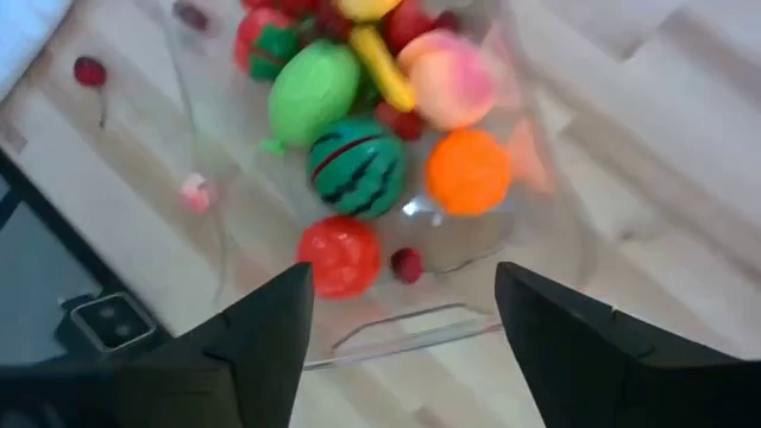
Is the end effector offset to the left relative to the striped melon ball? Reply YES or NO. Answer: NO
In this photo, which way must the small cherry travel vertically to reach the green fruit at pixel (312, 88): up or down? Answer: up
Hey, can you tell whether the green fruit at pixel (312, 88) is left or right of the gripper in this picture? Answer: left
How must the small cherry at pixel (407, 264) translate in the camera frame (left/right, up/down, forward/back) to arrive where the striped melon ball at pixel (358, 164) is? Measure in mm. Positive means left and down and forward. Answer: (29, -59, -39)
